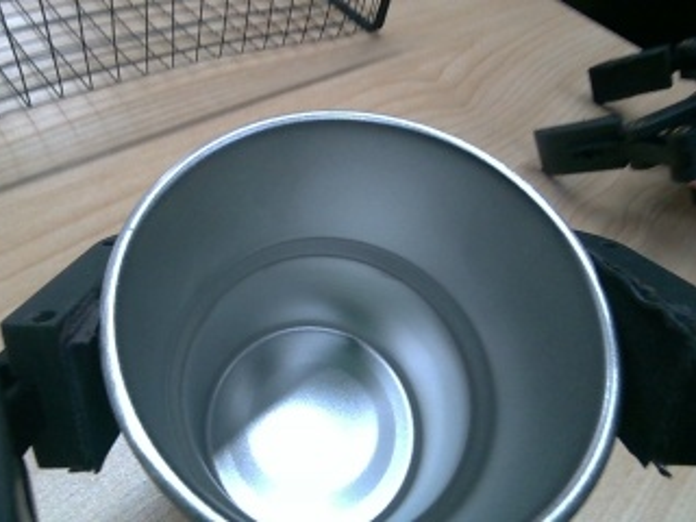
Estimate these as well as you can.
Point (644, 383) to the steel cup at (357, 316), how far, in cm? ~6.0 centimetres
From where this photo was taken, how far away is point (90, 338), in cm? 6.7 centimetres.
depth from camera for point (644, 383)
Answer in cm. Maybe 7.6 centimetres.
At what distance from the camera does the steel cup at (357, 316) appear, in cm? About 11.6 centimetres.
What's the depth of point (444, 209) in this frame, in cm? 9.7 centimetres, roughly.
